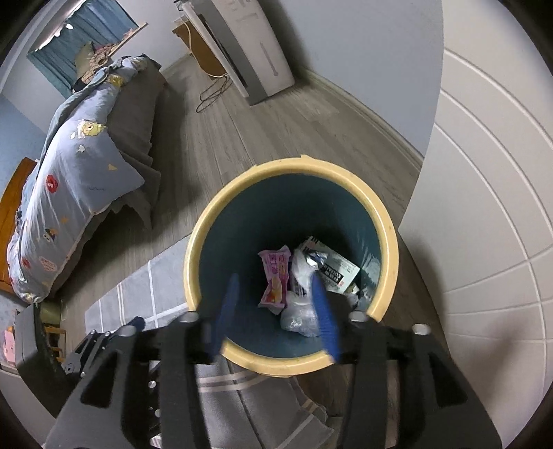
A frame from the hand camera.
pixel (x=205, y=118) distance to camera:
933 millimetres.
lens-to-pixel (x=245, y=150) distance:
712 millimetres.
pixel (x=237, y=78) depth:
699 millimetres.
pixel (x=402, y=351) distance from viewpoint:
61 millimetres.
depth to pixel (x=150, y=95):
1103 millimetres.
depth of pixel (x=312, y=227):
407 millimetres.
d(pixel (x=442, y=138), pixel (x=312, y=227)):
288 millimetres.
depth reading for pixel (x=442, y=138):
153 millimetres.
